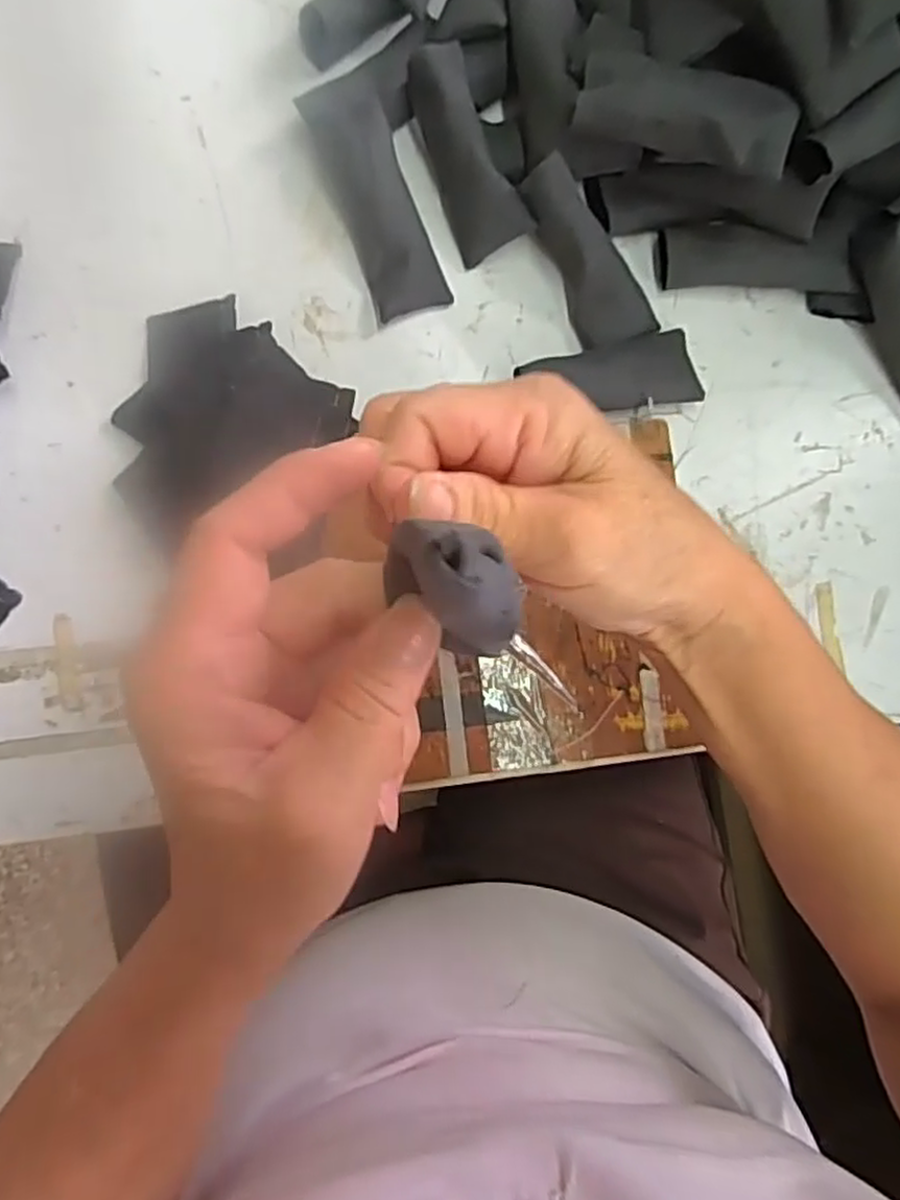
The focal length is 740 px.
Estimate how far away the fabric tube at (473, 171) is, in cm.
39.7
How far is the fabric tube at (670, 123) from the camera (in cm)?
35.5
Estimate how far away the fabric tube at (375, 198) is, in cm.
39.5
